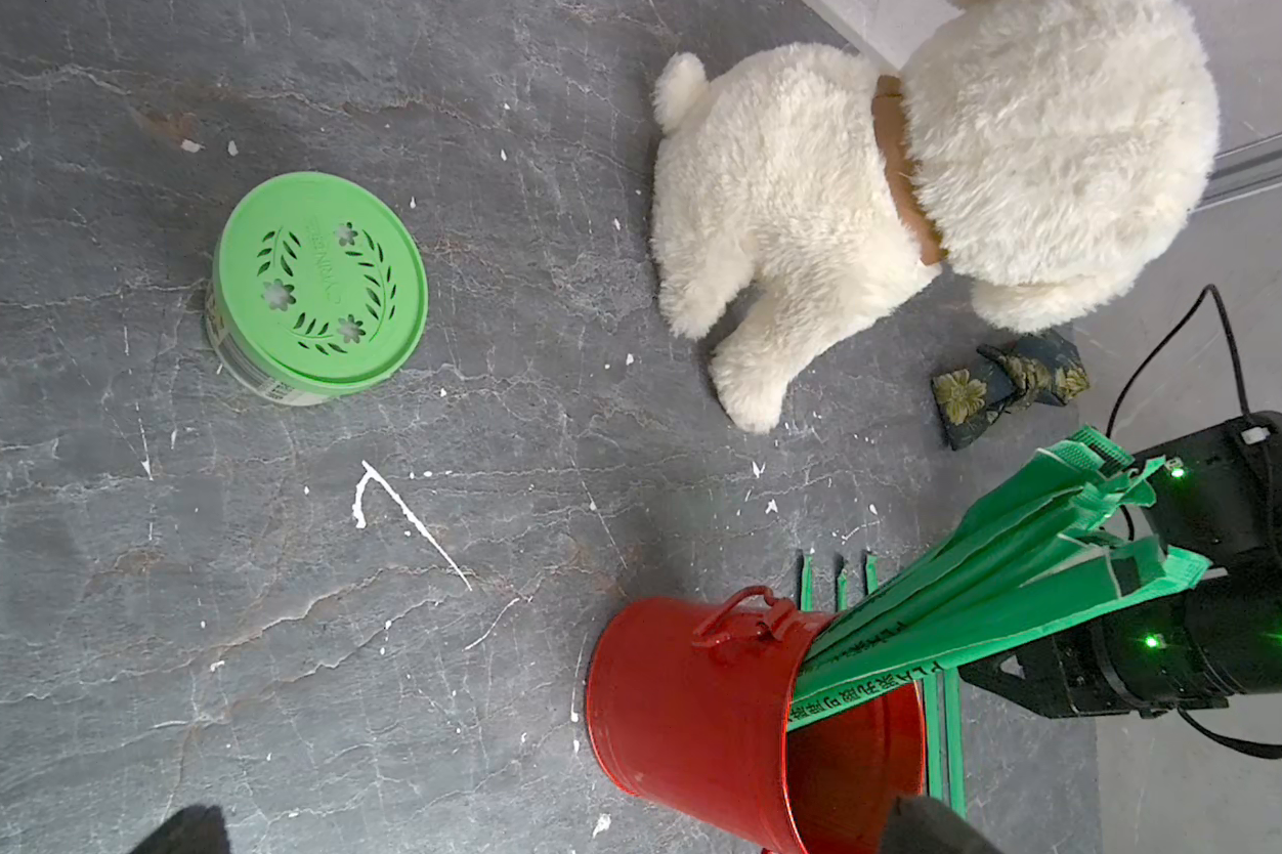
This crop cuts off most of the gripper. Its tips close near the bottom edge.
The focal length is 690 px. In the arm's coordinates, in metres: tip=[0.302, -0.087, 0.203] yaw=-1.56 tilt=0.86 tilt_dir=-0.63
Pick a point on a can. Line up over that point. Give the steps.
Can: at (695, 715)
Where the gripper would land: (259, 697)
Offset right in the image ≈ 0.146 m
Offset up in the image ≈ -0.011 m
Image right, in the arm's axes = (cos(yaw), sin(yaw)) = (cos(-1.56), sin(-1.56)) = (0.011, -1.000)
Image up, in the arm's axes = (-sin(yaw), cos(yaw)) = (1.000, 0.011)
Move = offset right × image right + offset up × image up = 0.146 × (0.011, -1.000) + (-0.011) × (1.000, 0.011) = (-0.009, -0.146) m
New position = tip + move = (0.302, -0.087) + (-0.009, -0.146) = (0.293, -0.233) m
Length of the move = √((-0.009)² + (-0.146)²) = 0.146 m
Already lined up (within 0.02 m)? 0.146 ≥ 0.02, so no
